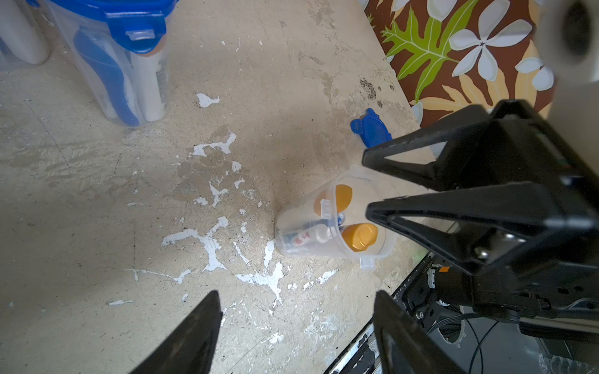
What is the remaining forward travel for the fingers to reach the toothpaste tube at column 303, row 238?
About 11.3 cm
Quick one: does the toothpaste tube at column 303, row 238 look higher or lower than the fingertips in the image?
Higher
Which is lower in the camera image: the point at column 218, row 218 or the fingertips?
The fingertips
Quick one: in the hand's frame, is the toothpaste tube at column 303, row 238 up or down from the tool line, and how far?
Down by 6.0 cm
